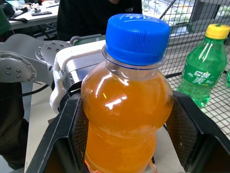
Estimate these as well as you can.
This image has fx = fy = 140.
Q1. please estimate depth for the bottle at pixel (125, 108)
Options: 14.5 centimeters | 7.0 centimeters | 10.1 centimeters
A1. 7.0 centimeters

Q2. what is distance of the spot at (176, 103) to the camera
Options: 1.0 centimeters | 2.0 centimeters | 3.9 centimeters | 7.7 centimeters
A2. 7.7 centimeters

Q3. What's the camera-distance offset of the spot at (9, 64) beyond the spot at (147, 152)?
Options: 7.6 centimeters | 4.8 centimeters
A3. 7.6 centimeters

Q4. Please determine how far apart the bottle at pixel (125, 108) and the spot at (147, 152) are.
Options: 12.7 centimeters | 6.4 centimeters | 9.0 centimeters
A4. 6.4 centimeters

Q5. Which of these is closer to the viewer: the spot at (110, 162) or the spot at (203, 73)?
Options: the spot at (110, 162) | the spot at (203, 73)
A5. the spot at (110, 162)

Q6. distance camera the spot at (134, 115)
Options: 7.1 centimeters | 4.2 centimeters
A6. 7.1 centimeters

